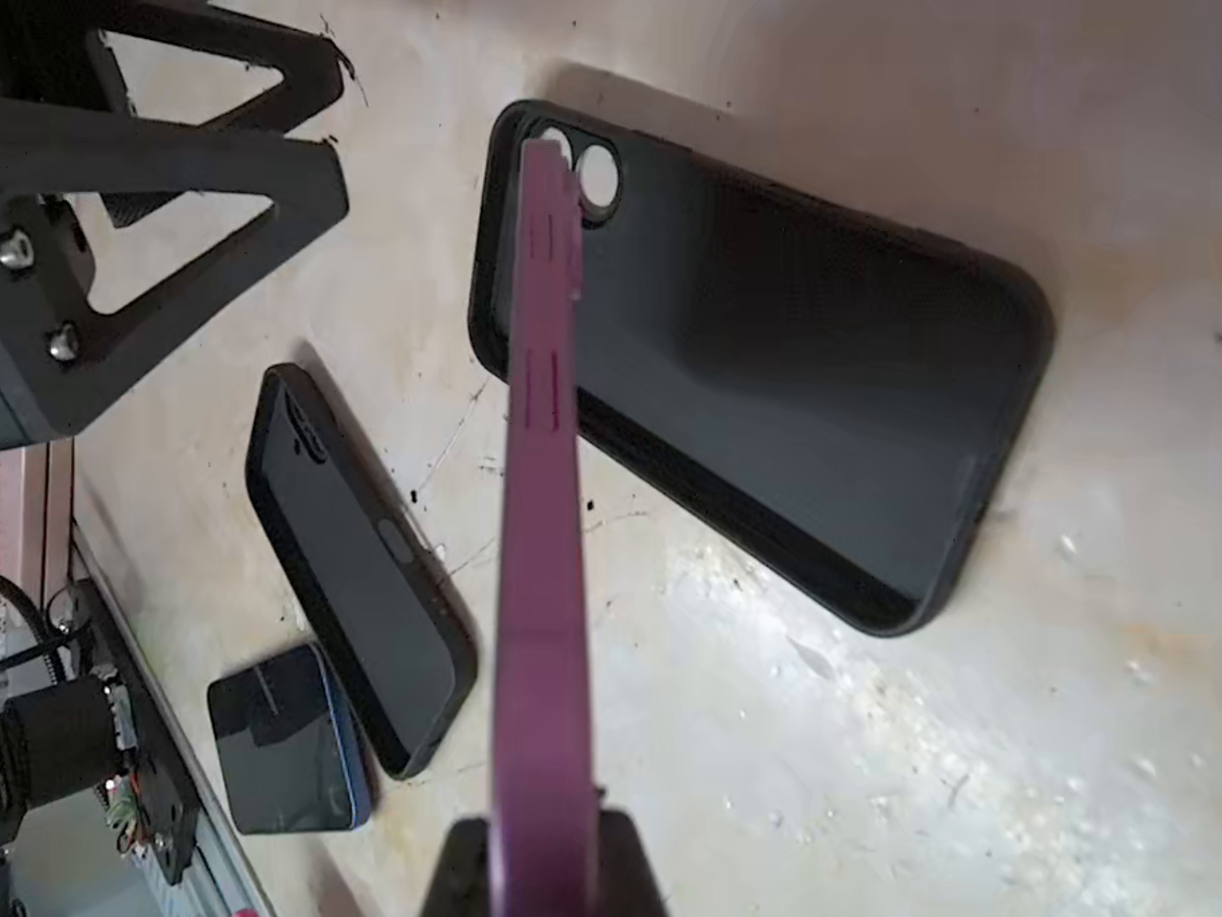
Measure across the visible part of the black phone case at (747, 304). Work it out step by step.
True span ≈ 7.5 cm
Opposite edges: (675, 499), (790, 191)
Span in pixels = √((790 - 675)² + (499 - 191)²) = 329 px
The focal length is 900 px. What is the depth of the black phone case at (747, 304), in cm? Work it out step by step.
Depth = focal length × true span / span in pixels = 900 × 7.5 / 329 = 20.5 cm
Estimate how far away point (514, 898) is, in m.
0.07
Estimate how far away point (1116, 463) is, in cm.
15.5
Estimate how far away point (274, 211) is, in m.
0.19
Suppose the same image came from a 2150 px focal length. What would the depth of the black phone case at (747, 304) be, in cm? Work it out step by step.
Depth = focal length × true span / span in pixels = 2150 × 7.5 / 329 = 49.0 cm
